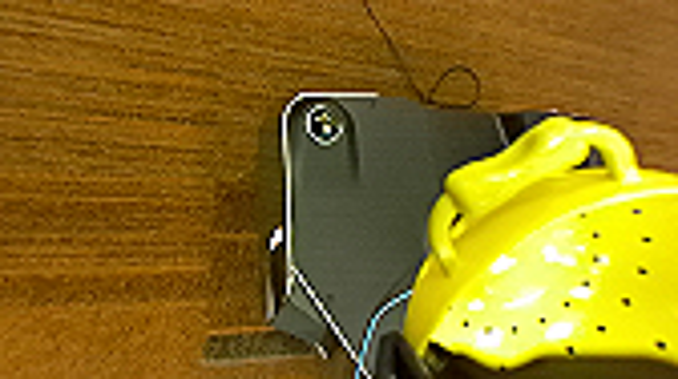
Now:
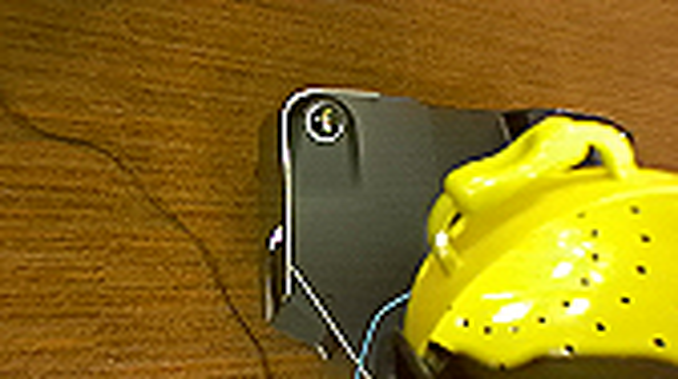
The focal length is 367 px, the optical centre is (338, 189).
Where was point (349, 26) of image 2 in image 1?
out of view
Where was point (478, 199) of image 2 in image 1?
moved
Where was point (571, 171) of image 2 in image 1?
on the gripper
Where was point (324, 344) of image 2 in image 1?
on the gripper
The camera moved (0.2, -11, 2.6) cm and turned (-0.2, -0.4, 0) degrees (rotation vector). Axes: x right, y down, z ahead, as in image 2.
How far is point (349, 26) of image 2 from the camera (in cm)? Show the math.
Same point in image 1: out of view, so can't triangulate
Depth ≈ 80.5 cm
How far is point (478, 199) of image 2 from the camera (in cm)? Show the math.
Same point in image 1: it moved, so can't triangulate
Depth ≈ 15.6 cm
